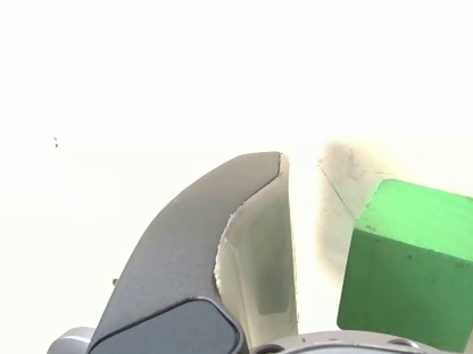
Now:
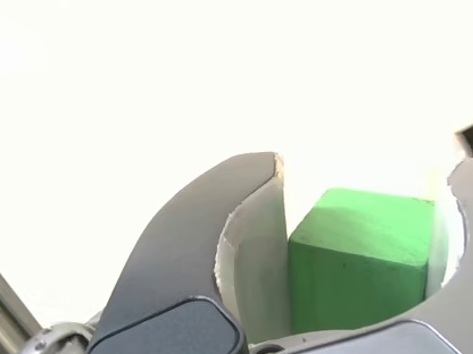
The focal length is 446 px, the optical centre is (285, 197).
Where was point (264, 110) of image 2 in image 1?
[235, 99]
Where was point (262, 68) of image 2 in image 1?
[229, 27]
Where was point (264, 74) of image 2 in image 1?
[233, 37]
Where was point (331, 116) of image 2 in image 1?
[348, 111]
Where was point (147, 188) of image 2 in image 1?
[78, 210]
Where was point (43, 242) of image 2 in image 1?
out of view
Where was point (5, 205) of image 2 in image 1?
out of view
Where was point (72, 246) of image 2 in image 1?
out of view
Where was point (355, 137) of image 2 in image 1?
[389, 150]
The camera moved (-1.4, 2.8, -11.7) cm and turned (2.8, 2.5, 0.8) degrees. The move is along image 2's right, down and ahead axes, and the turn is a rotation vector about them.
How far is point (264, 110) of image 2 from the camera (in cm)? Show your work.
Same point in image 1: (235, 99)
Lens distortion: small
Without the rotation = (235, 99) rotated by (-2.8, -2.5, -0.8) degrees = (215, 122)
Shift in x = 215 − 264 = -49 px
Pixels from centre = 215 − 285 = -70 px
Depth = (focal length × move right − pixels from centre × move ahead) / shift = (446 × (-1.4) − (-70) × (-11.7)) / (-49) = (-624.4 − 819) / (-49) = -1443.4 / (-49) = 29.5 cm
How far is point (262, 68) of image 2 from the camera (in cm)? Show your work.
Same point in image 1: (229, 27)
Lens distortion: small
Without the rotation = (229, 27) rotated by (-2.8, -2.5, -0.8) degrees = (208, 51)
Shift in x = 208 − 262 = -54 px
Pixels from centre = 208 − 285 = -77 px
Depth = (focal length × move right − pixels from centre × move ahead) / shift = (446 × (-1.4) − (-77) × (-11.7)) / (-54) = (-624.4 − 900.9) / (-54) = -1525.3 / (-54) = 28.2 cm
